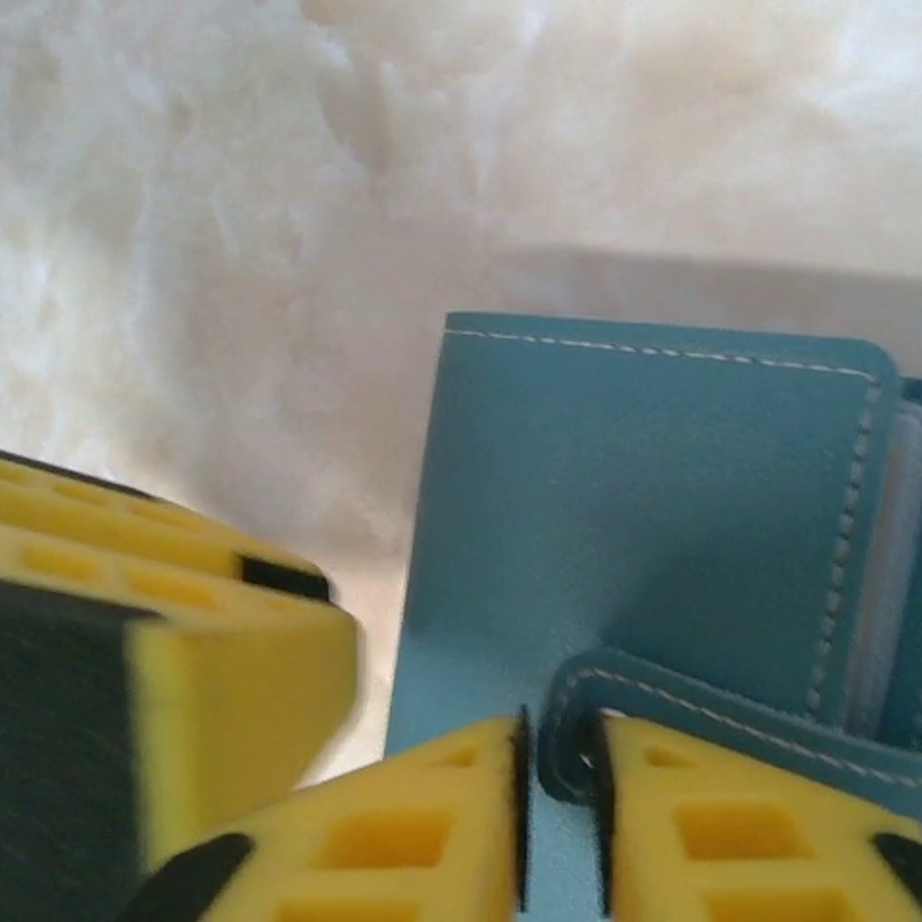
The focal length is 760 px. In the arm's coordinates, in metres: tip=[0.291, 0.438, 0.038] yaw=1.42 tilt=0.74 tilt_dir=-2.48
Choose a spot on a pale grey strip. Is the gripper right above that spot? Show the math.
Pale grey strip: pixel (884, 577)
Going straight down, the gripper lands at: (572, 750)
Offset right in the picture ≈ 0.036 m
Offset up in the picture ≈ 0.023 m
Picture right, in the arm's axes = (cos(yaw), sin(yaw)) = (cos(1.42), sin(1.42)) = (0.150, 0.989)
Picture up, in the arm's axes = (-sin(yaw), cos(yaw)) = (-0.989, 0.150)
Move = offset right × picture right + offset up × picture up = 0.036 × (0.150, 0.989) + 0.023 × (-0.989, 0.150) = (-0.017, 0.039) m
Goal = tip + move = (0.291, 0.438) + (-0.017, 0.039) = (0.274, 0.477) m
Length of the move = √((-0.017)² + 0.039²) = 0.043 m
Lined up (within 0.02 m)? 0.043 ≥ 0.02, so no
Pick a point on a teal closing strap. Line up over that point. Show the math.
Teal closing strap: pixel (752, 740)
Going straight down, the gripper lands at: (572, 750)
Offset right in the picture ≈ 0.023 m
Offset up in the picture ≈ 0.006 m
Picture right, in the arm's axes = (cos(yaw), sin(yaw)) = (cos(1.42), sin(1.42)) = (0.150, 0.989)
Picture up, in the arm's axes = (-sin(yaw), cos(yaw)) = (-0.989, 0.150)
Move = offset right × picture right + offset up × picture up = 0.023 × (0.150, 0.989) + 0.006 × (-0.989, 0.150) = (-0.002, 0.024) m
Goal = tip + move = (0.291, 0.438) + (-0.002, 0.024) = (0.289, 0.462) m
Length of the move = √((-0.002)² + 0.024²) = 0.024 m
Already lined up (within 0.02 m)? 0.024 ≥ 0.02, so no
